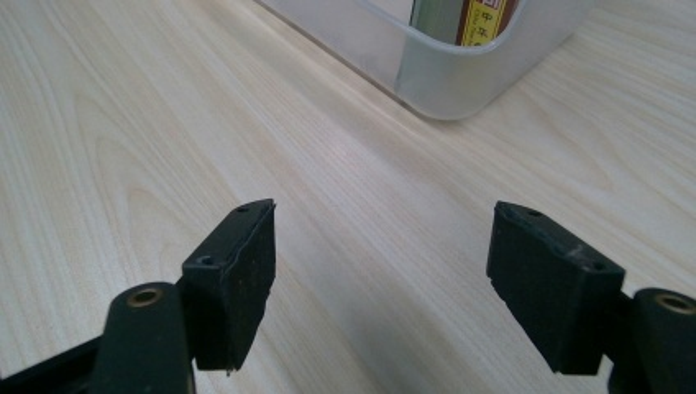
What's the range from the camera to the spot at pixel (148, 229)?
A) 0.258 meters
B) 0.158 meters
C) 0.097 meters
B) 0.158 meters

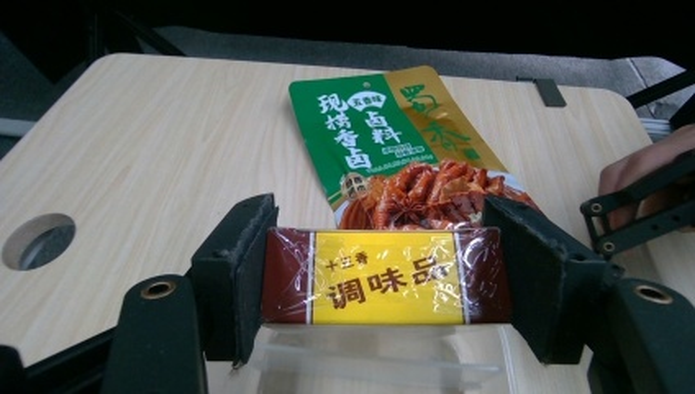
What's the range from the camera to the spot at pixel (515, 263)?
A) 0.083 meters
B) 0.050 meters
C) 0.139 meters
A) 0.083 meters

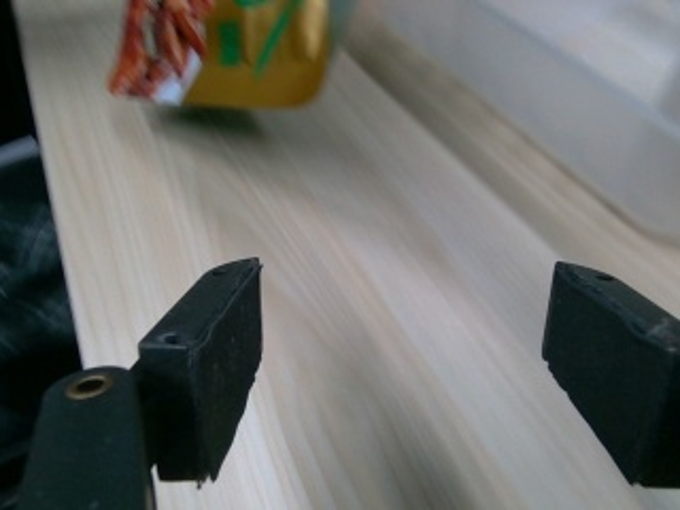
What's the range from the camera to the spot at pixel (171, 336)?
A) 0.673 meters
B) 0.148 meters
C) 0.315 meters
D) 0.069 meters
D) 0.069 meters

